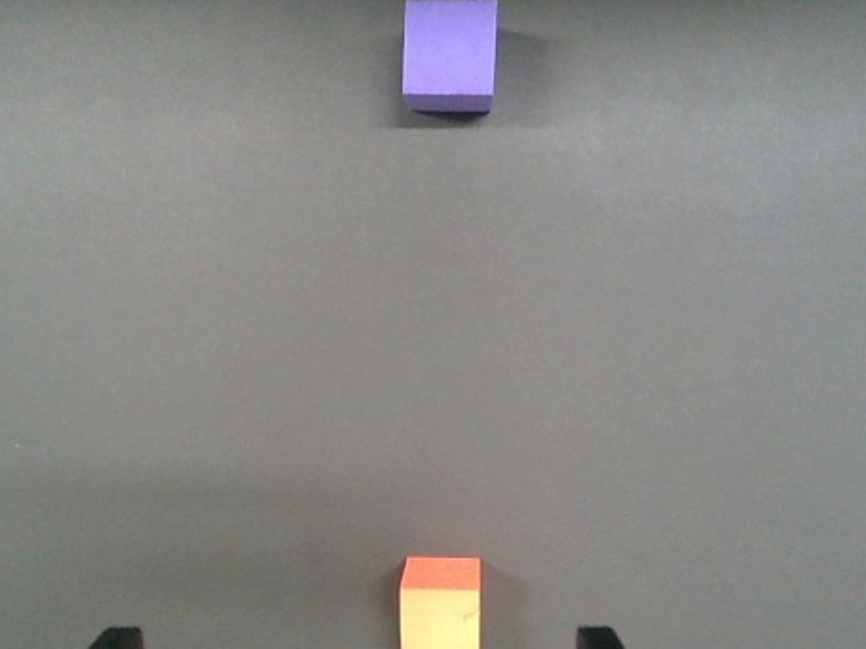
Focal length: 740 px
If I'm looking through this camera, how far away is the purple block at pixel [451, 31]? approximately 48.2 centimeters
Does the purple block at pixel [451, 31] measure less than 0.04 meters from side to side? no
